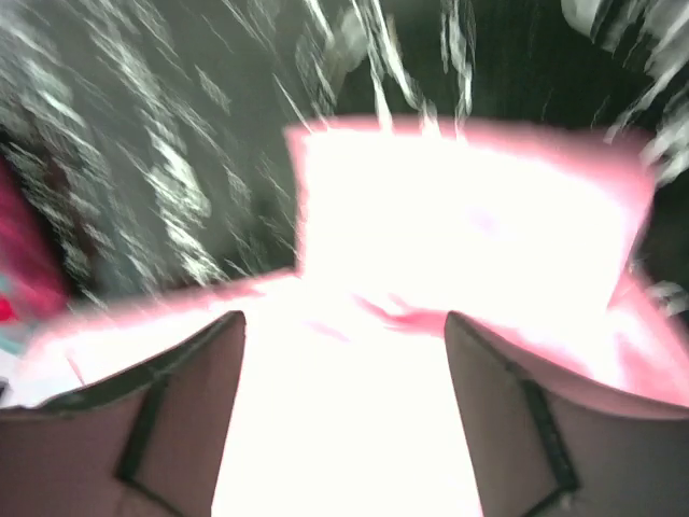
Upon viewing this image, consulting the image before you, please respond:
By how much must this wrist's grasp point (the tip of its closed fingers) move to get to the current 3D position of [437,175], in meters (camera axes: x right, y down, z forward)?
(0.048, -0.065, 0.070)

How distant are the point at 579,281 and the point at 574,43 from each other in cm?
10.5

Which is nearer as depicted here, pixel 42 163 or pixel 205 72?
pixel 205 72

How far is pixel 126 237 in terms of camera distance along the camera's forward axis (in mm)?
440

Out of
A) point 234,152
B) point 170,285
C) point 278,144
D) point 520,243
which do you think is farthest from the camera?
point 170,285

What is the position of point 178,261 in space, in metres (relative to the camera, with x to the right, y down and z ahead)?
(-0.165, -0.002, 0.406)

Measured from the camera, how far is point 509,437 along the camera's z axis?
90 mm

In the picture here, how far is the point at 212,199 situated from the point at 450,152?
20.4 centimetres

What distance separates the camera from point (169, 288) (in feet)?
1.44

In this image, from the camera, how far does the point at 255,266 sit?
1.133 feet

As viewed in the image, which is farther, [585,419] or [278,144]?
[278,144]

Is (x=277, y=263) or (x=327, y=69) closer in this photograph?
(x=327, y=69)

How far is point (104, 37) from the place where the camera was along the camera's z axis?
0.32m

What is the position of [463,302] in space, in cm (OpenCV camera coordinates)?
(6.7, 2.3, 24.6)

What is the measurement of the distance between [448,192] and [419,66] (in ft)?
0.21

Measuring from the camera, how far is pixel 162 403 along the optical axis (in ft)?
0.27

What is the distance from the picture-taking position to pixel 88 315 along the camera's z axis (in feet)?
1.96

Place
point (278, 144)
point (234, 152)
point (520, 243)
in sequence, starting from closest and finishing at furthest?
point (520, 243) → point (278, 144) → point (234, 152)

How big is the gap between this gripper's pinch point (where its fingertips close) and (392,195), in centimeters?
10.9

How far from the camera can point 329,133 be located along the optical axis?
0.24 meters

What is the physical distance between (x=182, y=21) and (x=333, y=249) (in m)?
0.18

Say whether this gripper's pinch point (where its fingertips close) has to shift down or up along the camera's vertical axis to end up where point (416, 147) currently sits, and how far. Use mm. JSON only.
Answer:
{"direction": "up", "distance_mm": 80}

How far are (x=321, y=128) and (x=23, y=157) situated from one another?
0.43 metres

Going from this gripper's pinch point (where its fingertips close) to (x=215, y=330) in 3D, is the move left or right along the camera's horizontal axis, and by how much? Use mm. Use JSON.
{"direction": "left", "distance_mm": 36}

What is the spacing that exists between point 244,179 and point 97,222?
0.25 m

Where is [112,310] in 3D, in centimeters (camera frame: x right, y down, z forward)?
(-31.1, 6.3, 55.0)

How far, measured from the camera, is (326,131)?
0.25 meters
